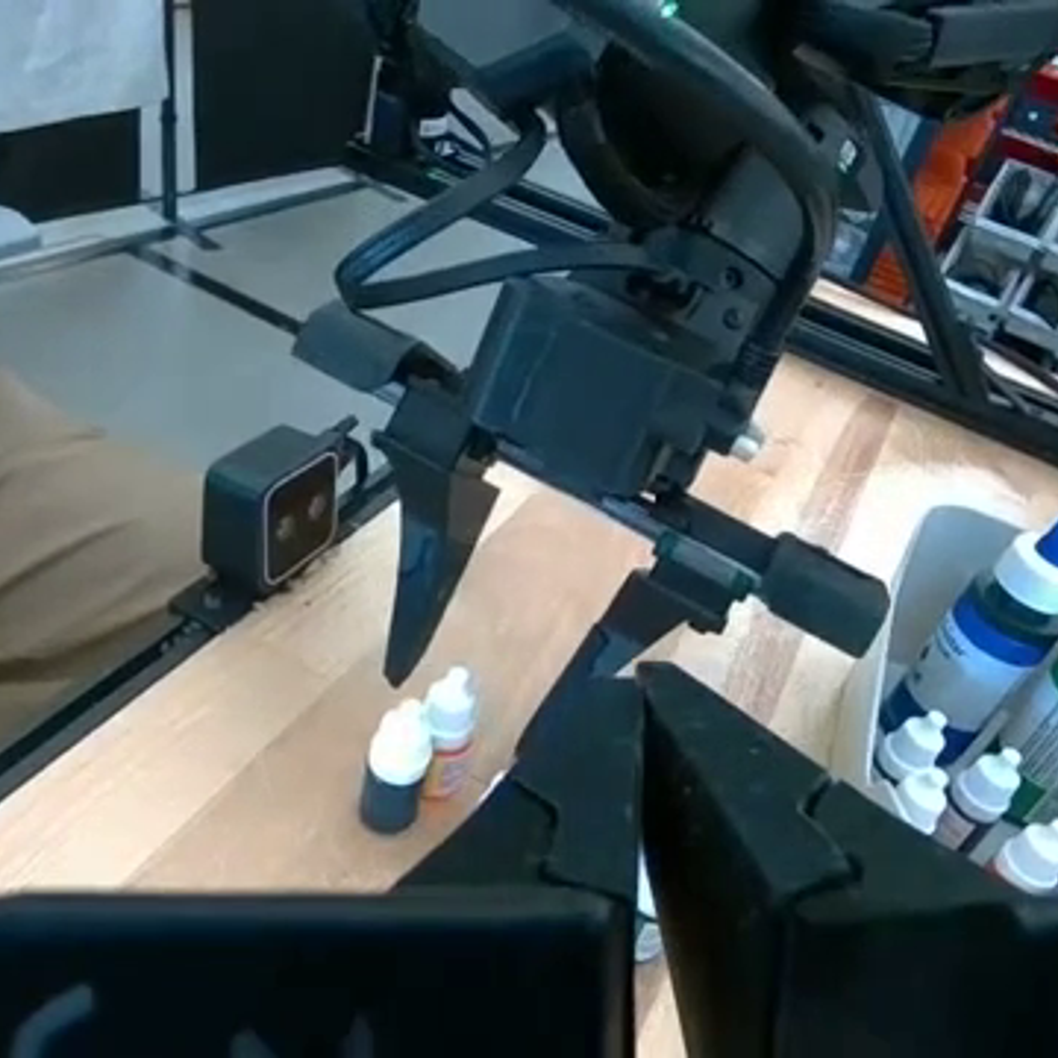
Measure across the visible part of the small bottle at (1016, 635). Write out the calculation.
Real size ≈ 3.5 cm
Edge pixels: (965, 591), (1045, 660)
Size in the image = √((1045 - 965)² + (660 - 591)²) = 106 px
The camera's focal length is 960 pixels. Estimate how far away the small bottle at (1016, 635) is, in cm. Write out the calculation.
Depth = focal length · real size / size in the image = 960 · 3.5 / 106 = 31.7 cm
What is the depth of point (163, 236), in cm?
240.4
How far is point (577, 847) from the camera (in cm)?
6.4
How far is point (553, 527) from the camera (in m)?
0.437
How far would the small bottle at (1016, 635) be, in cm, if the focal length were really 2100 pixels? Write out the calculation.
Depth = focal length · real size / size in the image = 2100 · 3.5 / 106 = 69.3 cm
